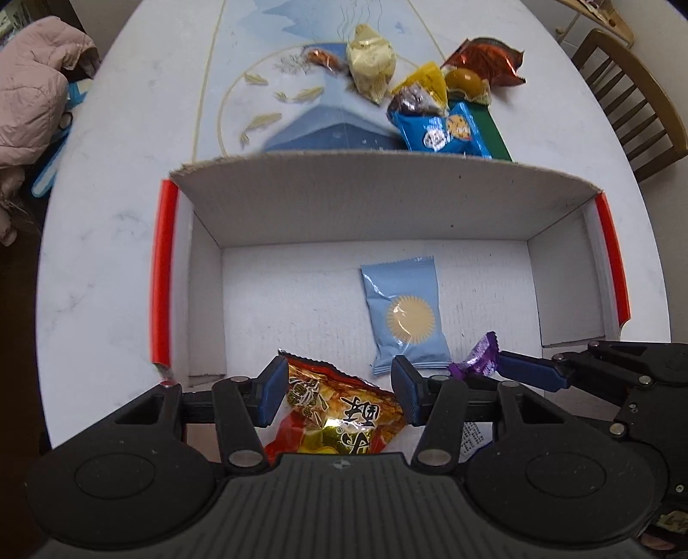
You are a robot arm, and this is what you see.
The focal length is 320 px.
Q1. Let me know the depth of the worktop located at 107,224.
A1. 24.3 cm

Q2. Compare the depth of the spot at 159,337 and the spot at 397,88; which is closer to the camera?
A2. The spot at 159,337

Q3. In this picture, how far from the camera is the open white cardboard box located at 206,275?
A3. 20.0 cm

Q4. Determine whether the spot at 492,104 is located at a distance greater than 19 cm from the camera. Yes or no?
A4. Yes

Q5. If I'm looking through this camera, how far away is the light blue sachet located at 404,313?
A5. 22.8 cm

